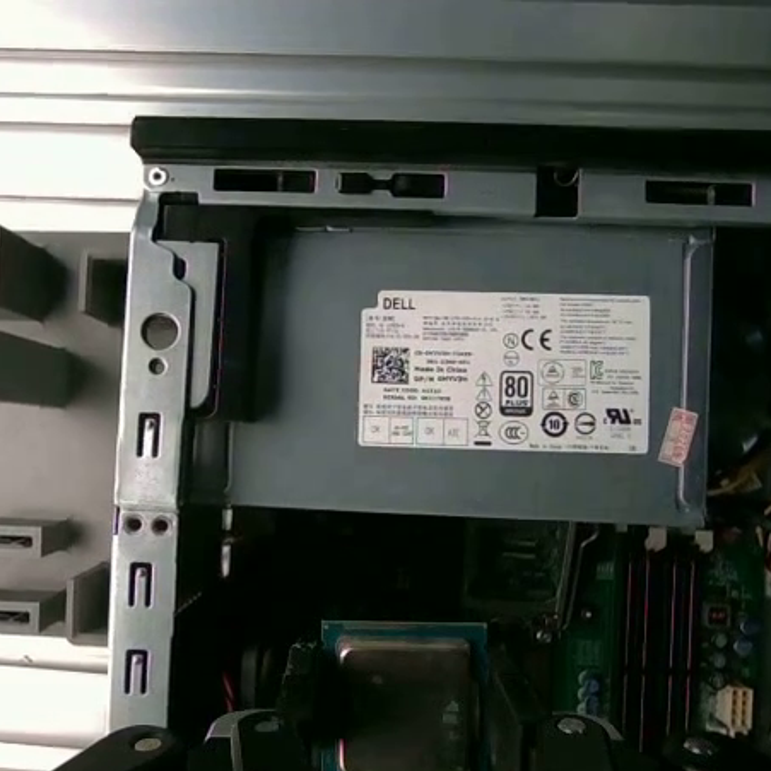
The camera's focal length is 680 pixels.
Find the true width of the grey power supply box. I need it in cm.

7.9 centimeters wide.

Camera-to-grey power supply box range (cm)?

18.3 centimeters from the camera.

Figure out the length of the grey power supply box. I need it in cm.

I'd put the grey power supply box at 12.0 centimeters.

